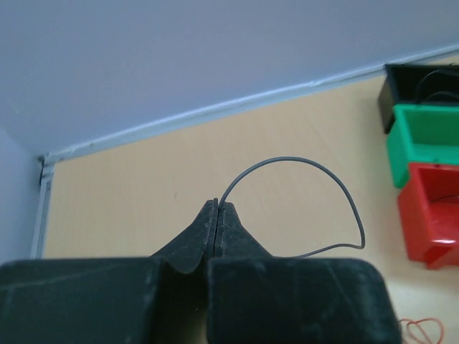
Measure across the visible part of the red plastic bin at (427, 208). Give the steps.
True size ≈ 13.6 cm
Edge pixels: (428, 164), (428, 267)
Size in pixels = 267 - 164 = 103 px
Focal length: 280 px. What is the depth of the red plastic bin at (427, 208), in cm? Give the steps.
Distance = focal length * true size / size in pixels = 280 * 13.6 / 103 = 37.0 cm
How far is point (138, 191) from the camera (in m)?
0.489
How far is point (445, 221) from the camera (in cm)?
40.5
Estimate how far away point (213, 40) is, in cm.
50.2
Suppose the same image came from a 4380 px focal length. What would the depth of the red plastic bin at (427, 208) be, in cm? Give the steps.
Distance = focal length * true size / size in pixels = 4380 * 13.6 / 103 = 578.3 cm
